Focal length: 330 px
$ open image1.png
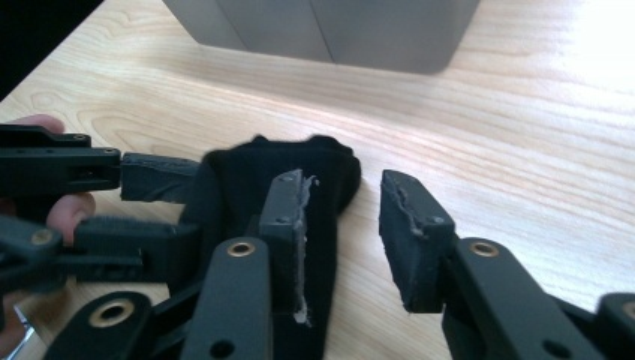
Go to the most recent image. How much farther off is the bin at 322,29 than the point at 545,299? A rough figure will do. It's 13 cm deeper.
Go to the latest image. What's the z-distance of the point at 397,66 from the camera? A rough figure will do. 19 cm, roughly.
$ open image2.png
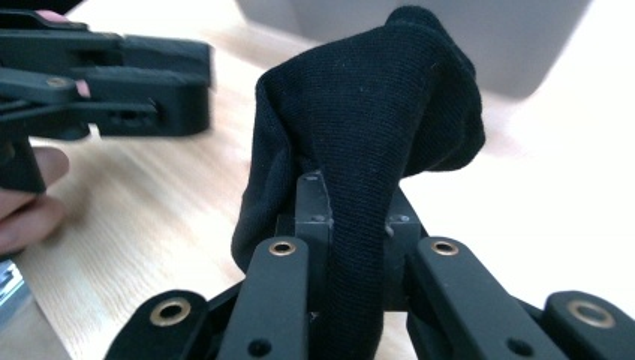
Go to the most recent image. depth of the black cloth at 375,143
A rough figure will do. 7 cm from the camera.
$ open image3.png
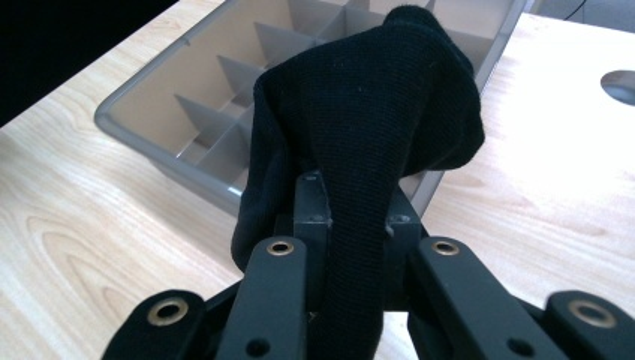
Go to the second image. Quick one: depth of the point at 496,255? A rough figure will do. It's roughly 13 cm from the lens.
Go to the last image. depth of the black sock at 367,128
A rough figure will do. Around 8 cm.
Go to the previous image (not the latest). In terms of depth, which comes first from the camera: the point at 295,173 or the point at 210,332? Looks like the point at 210,332.
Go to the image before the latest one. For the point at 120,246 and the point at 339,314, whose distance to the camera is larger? The point at 120,246 is deeper.
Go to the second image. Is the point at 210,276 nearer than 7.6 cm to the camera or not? Nope
